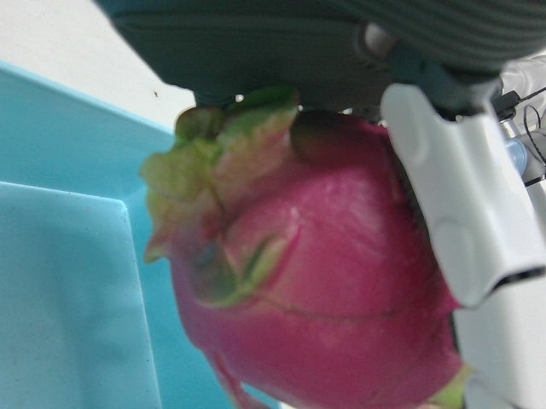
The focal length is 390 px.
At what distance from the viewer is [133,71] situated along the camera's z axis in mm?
442

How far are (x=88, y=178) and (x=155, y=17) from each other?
0.798ft

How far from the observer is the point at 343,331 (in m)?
0.087

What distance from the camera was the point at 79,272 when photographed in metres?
0.286

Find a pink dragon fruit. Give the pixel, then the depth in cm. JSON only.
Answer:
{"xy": [323, 282], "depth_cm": 8.7}

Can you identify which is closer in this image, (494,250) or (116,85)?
(494,250)

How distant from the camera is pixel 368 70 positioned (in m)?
0.089

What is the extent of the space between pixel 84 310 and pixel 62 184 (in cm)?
9.2

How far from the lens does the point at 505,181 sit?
7.3 centimetres

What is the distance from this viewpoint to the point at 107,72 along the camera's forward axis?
0.402 meters

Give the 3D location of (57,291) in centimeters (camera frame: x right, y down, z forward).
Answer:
(-14.6, 6.0, 26.6)

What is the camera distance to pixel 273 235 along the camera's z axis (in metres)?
0.086

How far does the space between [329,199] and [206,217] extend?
31mm

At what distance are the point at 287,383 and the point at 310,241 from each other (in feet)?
0.120

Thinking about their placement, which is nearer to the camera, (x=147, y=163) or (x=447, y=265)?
(x=447, y=265)

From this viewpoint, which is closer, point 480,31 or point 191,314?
point 480,31

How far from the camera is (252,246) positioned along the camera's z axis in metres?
0.087

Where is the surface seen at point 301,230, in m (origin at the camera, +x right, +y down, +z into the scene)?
(0.006, 0.006, 0.088)
